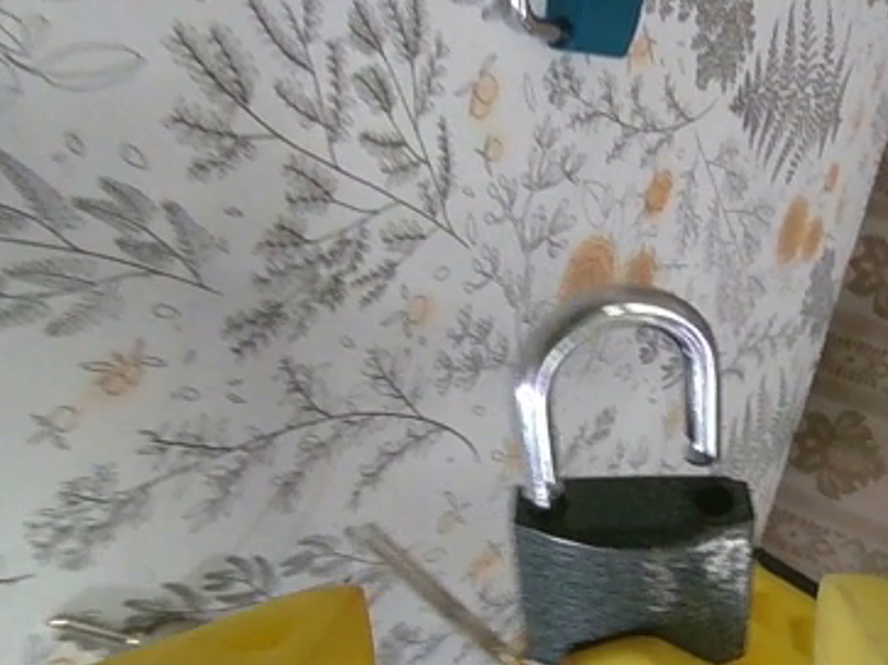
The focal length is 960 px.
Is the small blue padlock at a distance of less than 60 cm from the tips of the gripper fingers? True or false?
True.
